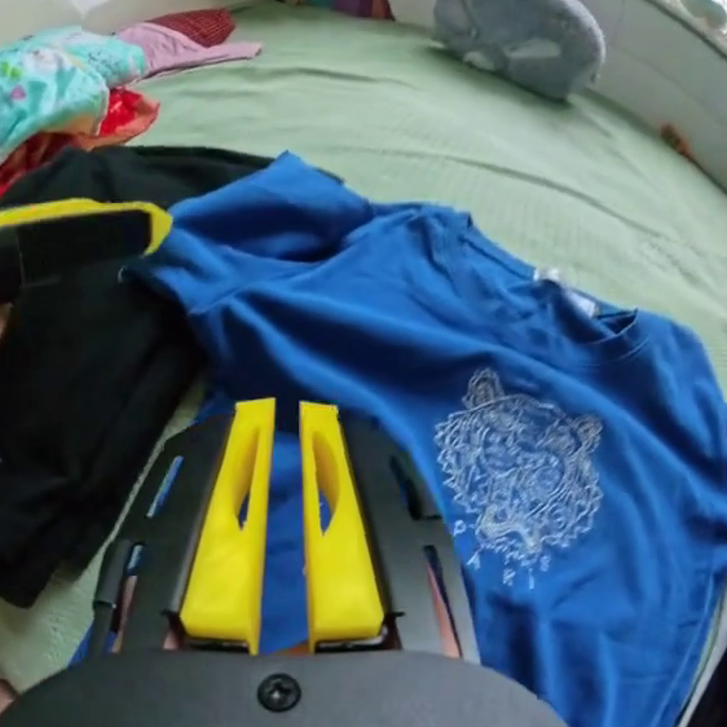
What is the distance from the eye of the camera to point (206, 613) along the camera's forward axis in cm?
5.1

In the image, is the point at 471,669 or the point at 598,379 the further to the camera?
the point at 598,379

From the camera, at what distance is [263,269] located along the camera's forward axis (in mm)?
230

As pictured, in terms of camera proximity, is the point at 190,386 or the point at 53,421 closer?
the point at 53,421

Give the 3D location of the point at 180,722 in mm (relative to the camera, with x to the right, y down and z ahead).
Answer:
(-23, 49, 29)

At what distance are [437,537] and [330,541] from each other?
0.024 metres

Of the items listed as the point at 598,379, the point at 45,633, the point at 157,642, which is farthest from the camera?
the point at 598,379

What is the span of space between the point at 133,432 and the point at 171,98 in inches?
24.00

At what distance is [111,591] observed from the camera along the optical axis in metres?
0.049

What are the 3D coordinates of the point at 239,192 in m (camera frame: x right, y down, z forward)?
(-0.079, -0.121, 0.229)

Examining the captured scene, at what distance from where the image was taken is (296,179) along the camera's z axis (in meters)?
0.259

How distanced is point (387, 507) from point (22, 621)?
276mm

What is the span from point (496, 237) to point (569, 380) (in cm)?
15.0

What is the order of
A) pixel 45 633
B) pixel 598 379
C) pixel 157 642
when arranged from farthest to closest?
pixel 598 379
pixel 45 633
pixel 157 642

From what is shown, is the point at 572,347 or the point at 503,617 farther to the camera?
the point at 572,347

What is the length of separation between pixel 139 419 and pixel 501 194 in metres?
0.404

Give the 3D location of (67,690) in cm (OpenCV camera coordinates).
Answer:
(-4.2, 4.8, 2.6)

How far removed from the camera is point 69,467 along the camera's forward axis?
0.141 m

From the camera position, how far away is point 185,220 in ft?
0.702

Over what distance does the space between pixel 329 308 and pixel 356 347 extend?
3.0cm

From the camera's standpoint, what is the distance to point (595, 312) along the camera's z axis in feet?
0.947

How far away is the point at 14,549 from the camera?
11.2 centimetres

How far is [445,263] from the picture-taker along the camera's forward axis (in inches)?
11.16
